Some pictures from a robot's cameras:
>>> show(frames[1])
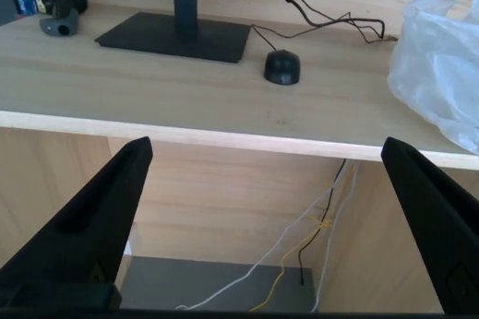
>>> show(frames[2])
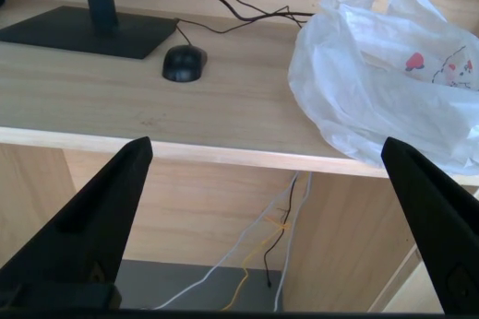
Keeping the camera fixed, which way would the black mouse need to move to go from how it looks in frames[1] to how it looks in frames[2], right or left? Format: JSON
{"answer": "left"}

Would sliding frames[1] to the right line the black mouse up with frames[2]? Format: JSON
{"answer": "no"}

